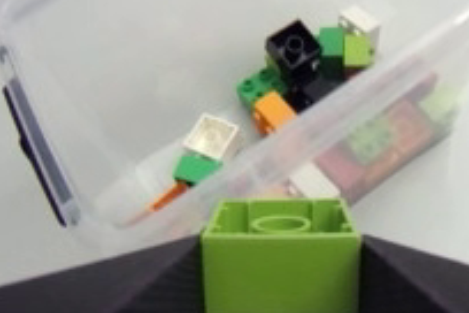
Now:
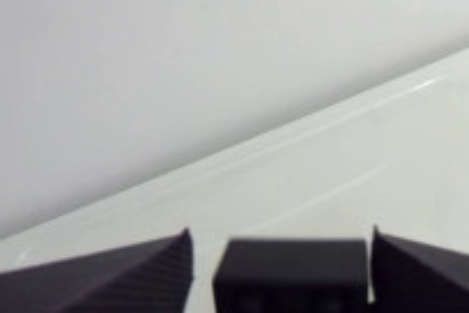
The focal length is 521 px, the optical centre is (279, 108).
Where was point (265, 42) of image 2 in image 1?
out of view
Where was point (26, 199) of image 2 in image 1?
out of view
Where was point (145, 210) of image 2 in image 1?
out of view
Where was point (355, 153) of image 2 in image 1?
out of view
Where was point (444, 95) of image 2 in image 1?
out of view
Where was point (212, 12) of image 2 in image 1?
out of view
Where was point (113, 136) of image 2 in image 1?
out of view
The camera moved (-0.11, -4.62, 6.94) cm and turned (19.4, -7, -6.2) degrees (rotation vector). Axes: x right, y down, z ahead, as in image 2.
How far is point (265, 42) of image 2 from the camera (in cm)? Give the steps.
Same point in image 1: out of view, so can't triangulate
Depth ≈ 54.7 cm
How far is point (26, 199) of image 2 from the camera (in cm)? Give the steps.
Same point in image 1: out of view, so can't triangulate
Depth ≈ 48.8 cm
